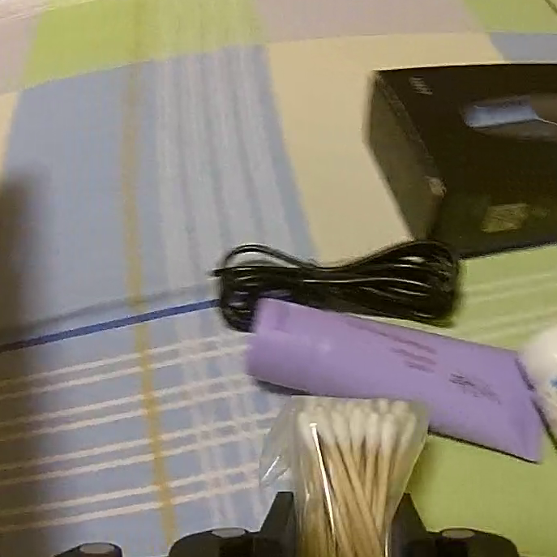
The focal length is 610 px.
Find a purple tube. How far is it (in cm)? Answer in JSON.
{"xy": [472, 388], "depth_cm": 20.9}
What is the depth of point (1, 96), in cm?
28.6
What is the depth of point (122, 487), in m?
0.195
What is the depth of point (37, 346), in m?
0.217
